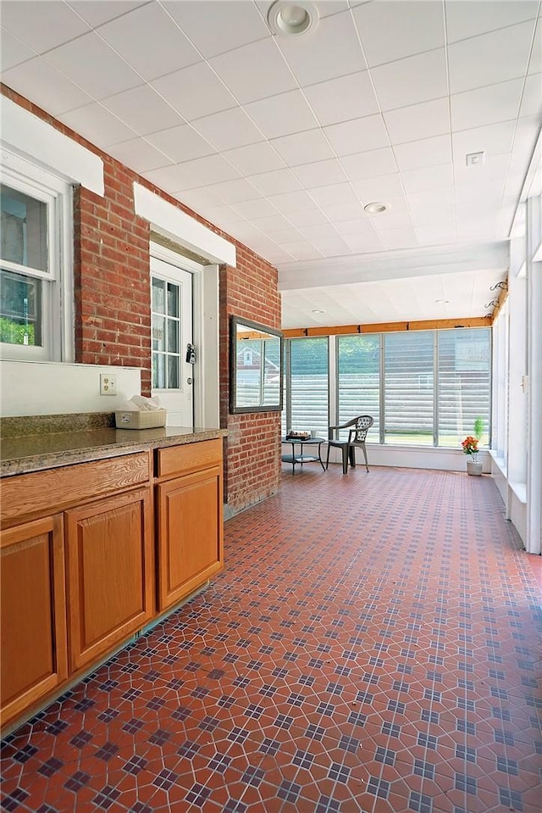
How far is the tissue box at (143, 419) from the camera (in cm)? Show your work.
Opposite edges: (115, 421), (166, 418)
Physical size ≈ 28.7 cm
Size in pixels = √((166 - 115)² + (421 - 418)²) = 51 px
Focal length ≈ 440 px
Distance = focal length × physical size / size in pixels = 440 × 28.7 / 51 = 247.6 cm
